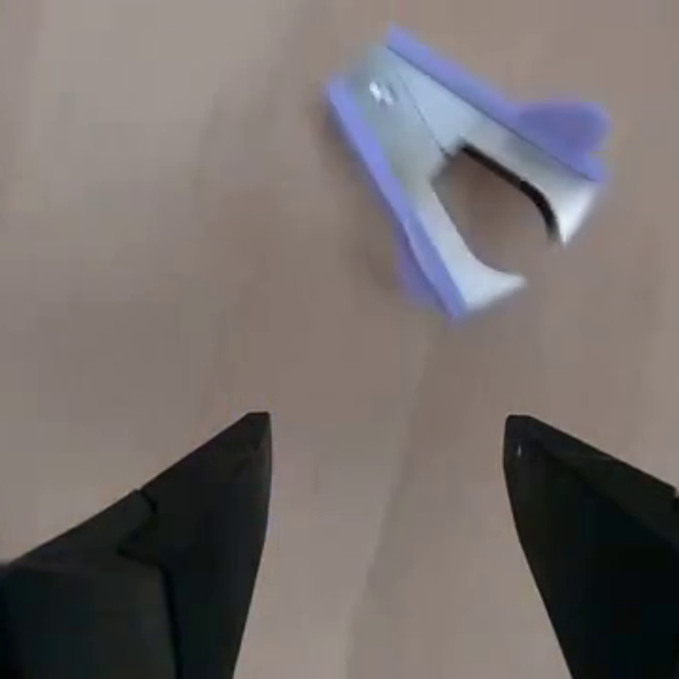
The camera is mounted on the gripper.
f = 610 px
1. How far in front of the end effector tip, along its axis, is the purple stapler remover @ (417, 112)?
3.0 centimeters
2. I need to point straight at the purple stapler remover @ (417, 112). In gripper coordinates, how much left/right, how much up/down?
right: 0.5 centimeters, then up: 5.5 centimeters
